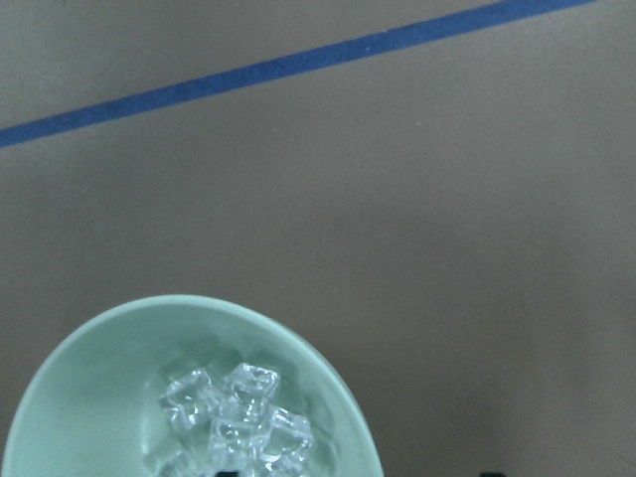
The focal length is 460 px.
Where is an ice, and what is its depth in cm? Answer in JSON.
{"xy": [191, 399], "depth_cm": 19.3}
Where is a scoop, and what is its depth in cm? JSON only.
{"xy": [89, 416], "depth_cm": 18.1}
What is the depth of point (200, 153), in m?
0.217
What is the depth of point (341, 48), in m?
0.206
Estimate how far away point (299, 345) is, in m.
0.148
